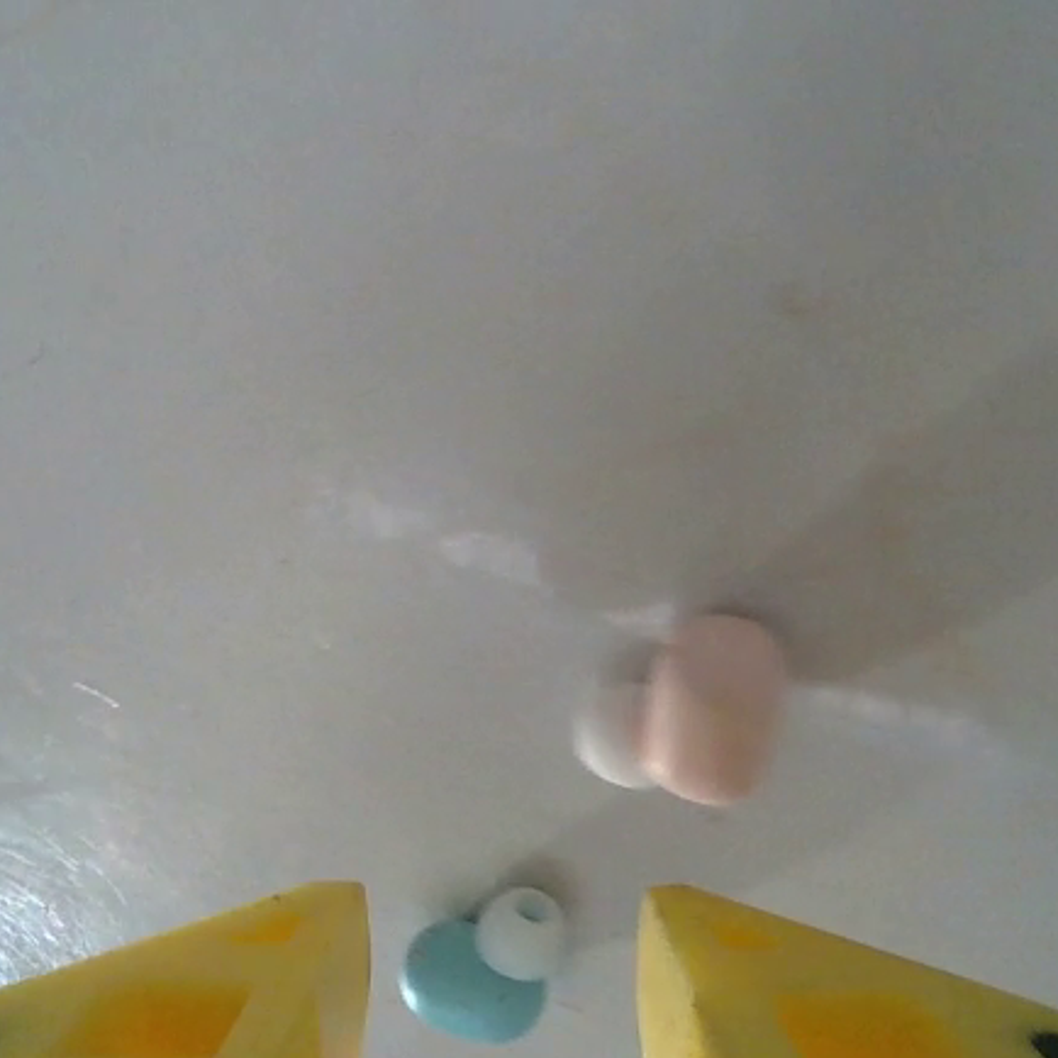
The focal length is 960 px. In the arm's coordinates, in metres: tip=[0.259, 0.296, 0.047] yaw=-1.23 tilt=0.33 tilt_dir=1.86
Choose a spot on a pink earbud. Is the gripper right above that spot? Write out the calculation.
Pink earbud: at (688, 708)
Spot straight below the gripper: (587, 742)
Gap right in the picture ≈ 0.013 m
Gap up in the picture ≈ 0.012 m
Picture right, in the arm's axes = (cos(yaw), sin(yaw)) = (cos(-1.23), sin(-1.23)) = (0.334, -0.942)
Picture up, in the arm's axes = (-sin(yaw), cos(yaw)) = (0.942, 0.334)
Move = gap right · picture right + gap up · picture up = 0.013 · (0.334, -0.942) + 0.012 · (0.942, 0.334) = (0.016, -0.008) m
Goal = tip + move = (0.259, 0.296) + (0.016, -0.008) = (0.275, 0.288) m
Distance to move = √(0.016² + (-0.008)²) = 0.018 m
Lined up (within 0.02 m)? 0.018 < 0.02, so yes
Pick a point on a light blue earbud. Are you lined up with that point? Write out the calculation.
Light blue earbud: at (469, 978)
Spot straight below the gripper: (587, 742)
Gap right in the picture ≈ -0.013 m
Gap up in the picture ≈ -0.039 m
Picture right, in the arm's axes = (cos(yaw), sin(yaw)) = (cos(-1.23), sin(-1.23)) = (0.334, -0.942)
Picture up, in the arm's axes = (-sin(yaw), cos(yaw)) = (0.942, 0.334)
Move = gap right · picture right + gap up · picture up = -0.013 · (0.334, -0.942) + (-0.039) · (0.942, 0.334) = (-0.041, -0.001) m
Goal = tip + move = (0.259, 0.296) + (-0.041, -0.001) = (0.218, 0.295) m
Distance to move = √((-0.041)² + (-0.001)²) = 0.041 m
Lined up (within 0.02 m)? 0.041 ≥ 0.02, so no
